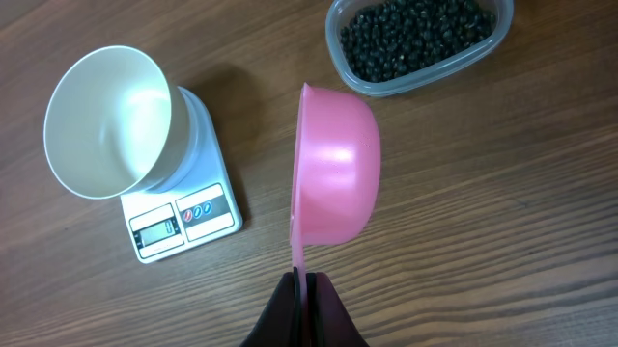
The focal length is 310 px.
**how far point column 391, row 256 from point column 408, row 57
In cm, please.**
20.9 cm

**depth from camera for point column 408, row 57
In cm, please.**
30.6 cm

**Please estimate how far point column 89, row 20 lies from point column 26, row 117. In cm, please.**
18.7 cm

**please estimate depth for point column 482, row 257
In cm, please.**
31.9 cm

**Is point column 391, row 256 less than 17 cm out from the lens? Answer yes or no.**
No

**Point column 26, row 117 vs point column 88, row 315: is the first one farther from the camera? Answer yes or no.**
Yes

**How far back from the lens is point column 34, row 202 in cm?**
47.9 cm

